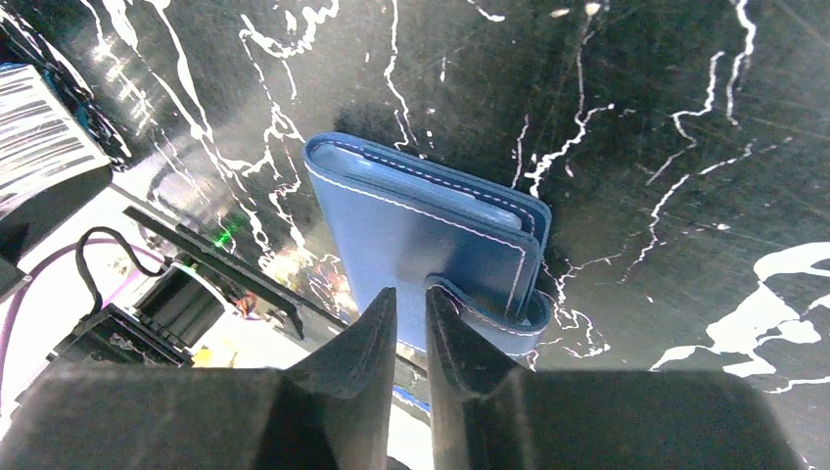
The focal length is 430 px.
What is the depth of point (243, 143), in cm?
17.2
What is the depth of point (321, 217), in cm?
18.6
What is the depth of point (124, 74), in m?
0.18
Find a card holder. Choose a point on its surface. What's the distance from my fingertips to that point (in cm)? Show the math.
Where the fingertips would meet: pixel (410, 294), depth ≈ 14.9 cm
Card holder: pixel (431, 227), depth ≈ 12.1 cm
Forward = object depth - fingertip depth = 12.1 - 14.9 = -2.8 cm
Right of the fingertips ≈ 0.6 cm
Down from the fingertips ≈ -2.2 cm
Straight-line distance = sqrt(forward^2 + right^2 + down^2) = sqrt((-2.8)^2 + 0.6^2 + (-2.2)^2) = 3.6 cm
